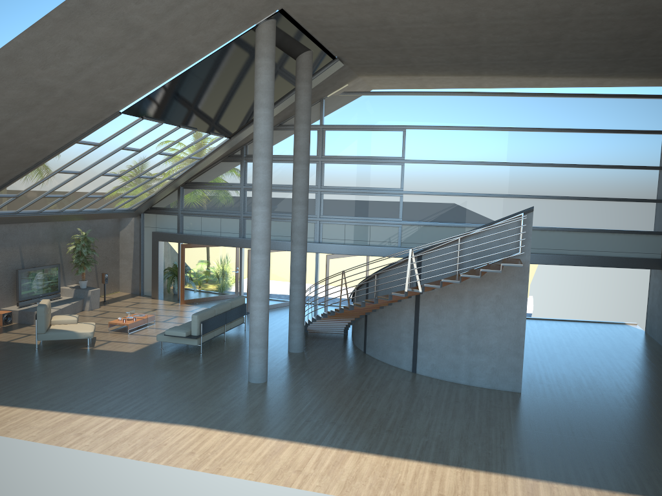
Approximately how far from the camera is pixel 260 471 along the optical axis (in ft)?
25.2

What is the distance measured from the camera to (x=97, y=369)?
1173 centimetres

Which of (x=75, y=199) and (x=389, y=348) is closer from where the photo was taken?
(x=389, y=348)

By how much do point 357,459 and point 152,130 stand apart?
28.7 ft

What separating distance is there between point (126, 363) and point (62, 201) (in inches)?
211

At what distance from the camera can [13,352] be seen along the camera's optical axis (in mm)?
12691

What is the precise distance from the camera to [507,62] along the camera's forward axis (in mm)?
14178

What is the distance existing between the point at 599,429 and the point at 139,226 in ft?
51.2

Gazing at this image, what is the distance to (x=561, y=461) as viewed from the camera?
8.30 m

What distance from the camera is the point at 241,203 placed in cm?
1793

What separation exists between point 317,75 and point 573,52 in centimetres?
603

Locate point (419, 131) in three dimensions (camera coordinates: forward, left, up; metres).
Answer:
(16.35, -2.53, 3.33)

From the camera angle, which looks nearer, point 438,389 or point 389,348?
point 438,389

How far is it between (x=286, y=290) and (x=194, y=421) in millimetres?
9717

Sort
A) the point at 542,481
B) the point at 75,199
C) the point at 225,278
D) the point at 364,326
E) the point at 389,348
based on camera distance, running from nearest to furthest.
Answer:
the point at 542,481
the point at 389,348
the point at 364,326
the point at 75,199
the point at 225,278

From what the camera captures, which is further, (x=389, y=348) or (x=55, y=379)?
(x=389, y=348)

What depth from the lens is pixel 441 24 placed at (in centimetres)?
1119

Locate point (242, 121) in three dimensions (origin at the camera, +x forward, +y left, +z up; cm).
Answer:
(1545, 238, 341)

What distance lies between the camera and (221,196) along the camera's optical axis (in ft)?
59.9

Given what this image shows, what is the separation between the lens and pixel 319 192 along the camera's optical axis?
56.1 feet

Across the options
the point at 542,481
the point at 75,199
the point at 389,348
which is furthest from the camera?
the point at 75,199

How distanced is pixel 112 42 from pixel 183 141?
5.80 metres

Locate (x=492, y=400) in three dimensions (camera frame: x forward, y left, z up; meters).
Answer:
(10.71, -3.03, -2.86)
